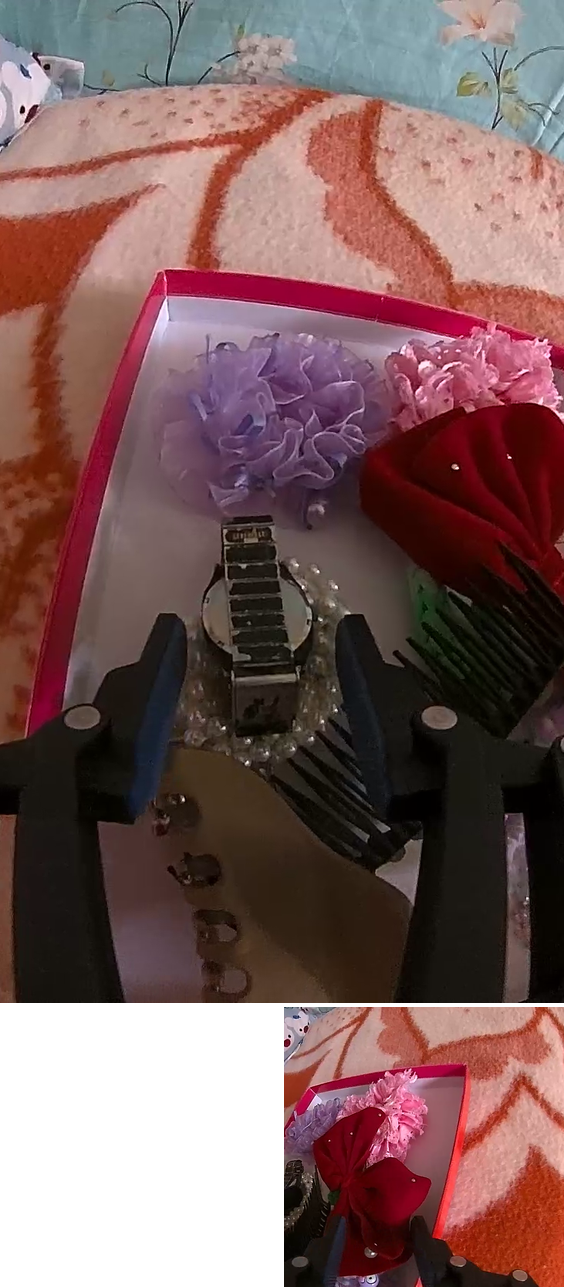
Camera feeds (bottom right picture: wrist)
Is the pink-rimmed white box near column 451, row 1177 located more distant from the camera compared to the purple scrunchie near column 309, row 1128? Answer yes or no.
no
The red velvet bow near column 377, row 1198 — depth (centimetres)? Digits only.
12.3
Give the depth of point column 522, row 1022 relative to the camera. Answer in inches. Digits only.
8.6
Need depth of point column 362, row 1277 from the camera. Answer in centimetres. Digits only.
11.6
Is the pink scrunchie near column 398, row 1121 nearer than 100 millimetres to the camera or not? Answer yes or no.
no
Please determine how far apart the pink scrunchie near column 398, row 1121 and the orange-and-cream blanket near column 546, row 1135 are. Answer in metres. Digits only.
0.126
